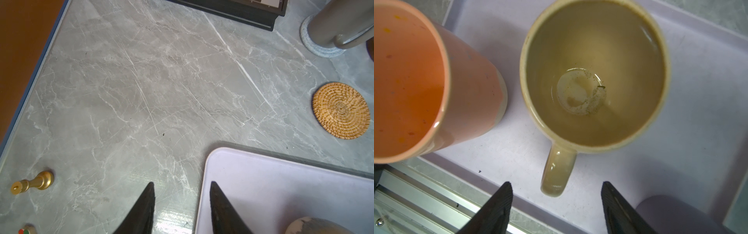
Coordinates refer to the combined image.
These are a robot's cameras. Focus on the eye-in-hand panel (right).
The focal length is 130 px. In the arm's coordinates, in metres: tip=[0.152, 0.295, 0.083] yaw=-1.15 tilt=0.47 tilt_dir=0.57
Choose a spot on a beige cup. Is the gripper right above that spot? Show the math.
Beige cup: pixel (594, 77)
Spot straight below the gripper: (557, 189)
Gap right in the picture ≈ 0.036 m
Gap up in the picture ≈ 0.089 m
Picture right, in the arm's axes = (cos(yaw), sin(yaw)) = (cos(-1.15), sin(-1.15)) = (0.408, -0.913)
Picture up, in the arm's axes = (-sin(yaw), cos(yaw)) = (0.913, 0.408)
Move = gap right · picture right + gap up · picture up = 0.036 · (0.408, -0.913) + 0.089 · (0.913, 0.408) = (0.096, 0.003) m
Goal = tip + move = (0.152, 0.295) + (0.096, 0.003) = (0.248, 0.298) m
Distance to move = √(0.096² + 0.003²) = 0.096 m
Lined up (within 0.02 m)? 0.096 ≥ 0.02, so no
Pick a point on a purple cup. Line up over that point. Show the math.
Purple cup: pixel (667, 212)
Spot straight below the gripper: (557, 189)
Gap right in the picture ≈ 0.108 m
Gap up in the picture ≈ -0.041 m
Picture right, in the arm's axes = (cos(yaw), sin(yaw)) = (cos(-1.15), sin(-1.15)) = (0.408, -0.913)
Picture up, in the arm's axes = (-sin(yaw), cos(yaw)) = (0.913, 0.408)
Move = gap right · picture right + gap up · picture up = 0.108 · (0.408, -0.913) + (-0.041) · (0.913, 0.408) = (0.007, -0.115) m
Goal = tip + move = (0.152, 0.295) + (0.007, -0.115) = (0.159, 0.180) m
Distance to move = √(0.007² + (-0.115)²) = 0.115 m
Lined up before the move (within 0.02 m)? 0.115 ≥ 0.02, so no
